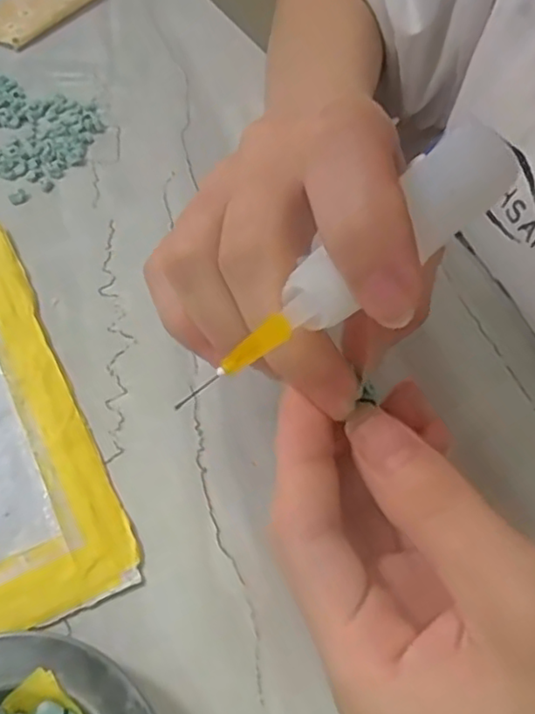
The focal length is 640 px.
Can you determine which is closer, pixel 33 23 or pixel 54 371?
pixel 54 371

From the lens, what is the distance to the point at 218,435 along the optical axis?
9.13 inches

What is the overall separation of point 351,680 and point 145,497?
0.092 m

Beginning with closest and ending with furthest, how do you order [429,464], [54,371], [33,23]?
[429,464] < [54,371] < [33,23]

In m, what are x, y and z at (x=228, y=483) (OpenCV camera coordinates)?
(-0.015, 0.043, 0.224)

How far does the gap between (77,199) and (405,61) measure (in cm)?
16.8

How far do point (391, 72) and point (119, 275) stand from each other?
17.6cm

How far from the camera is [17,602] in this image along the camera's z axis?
0.188m

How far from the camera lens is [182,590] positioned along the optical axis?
0.667ft

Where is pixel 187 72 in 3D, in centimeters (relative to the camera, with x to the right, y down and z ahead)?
(-4.4, -15.2, 33.4)

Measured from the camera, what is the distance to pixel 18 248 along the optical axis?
0.253m

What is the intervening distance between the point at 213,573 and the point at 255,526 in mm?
21

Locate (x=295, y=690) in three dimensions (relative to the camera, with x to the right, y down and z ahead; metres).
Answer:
(0.007, 0.097, 0.196)

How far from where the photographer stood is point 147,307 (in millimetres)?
251

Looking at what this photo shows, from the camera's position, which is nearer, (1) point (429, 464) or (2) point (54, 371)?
(1) point (429, 464)

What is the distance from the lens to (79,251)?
26.1 centimetres

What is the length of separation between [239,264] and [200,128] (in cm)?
18.7

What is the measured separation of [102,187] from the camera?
281 millimetres

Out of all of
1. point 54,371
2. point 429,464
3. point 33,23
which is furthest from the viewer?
point 33,23

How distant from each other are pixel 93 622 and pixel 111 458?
5.2 centimetres

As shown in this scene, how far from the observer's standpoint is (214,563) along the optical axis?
20.9 centimetres

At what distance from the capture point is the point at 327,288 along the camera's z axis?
144mm
